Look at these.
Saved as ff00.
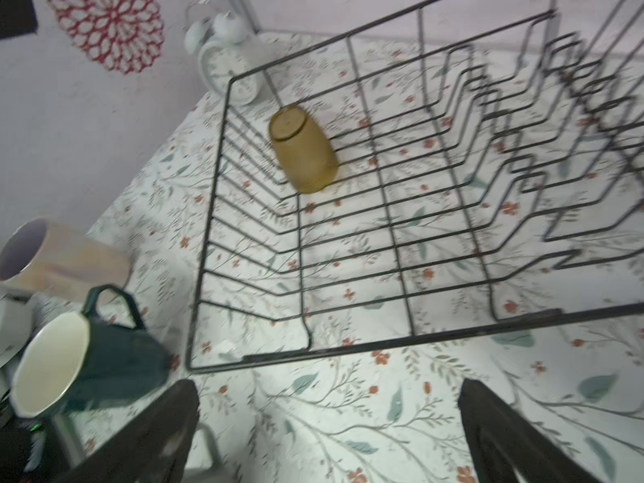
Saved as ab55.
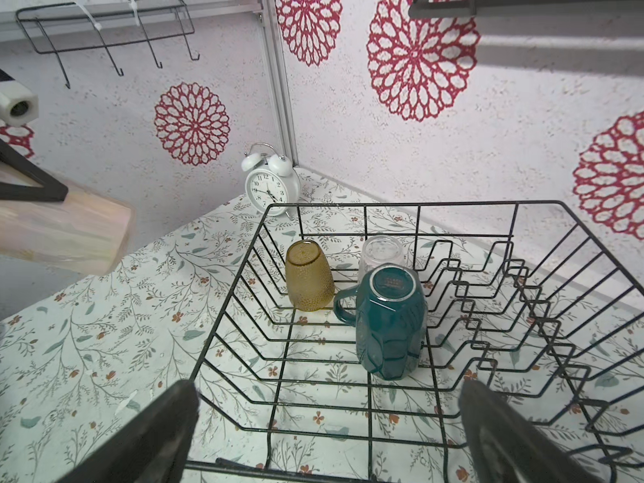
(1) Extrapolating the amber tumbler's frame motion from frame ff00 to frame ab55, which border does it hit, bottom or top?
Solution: bottom
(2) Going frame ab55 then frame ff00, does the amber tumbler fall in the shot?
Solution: no
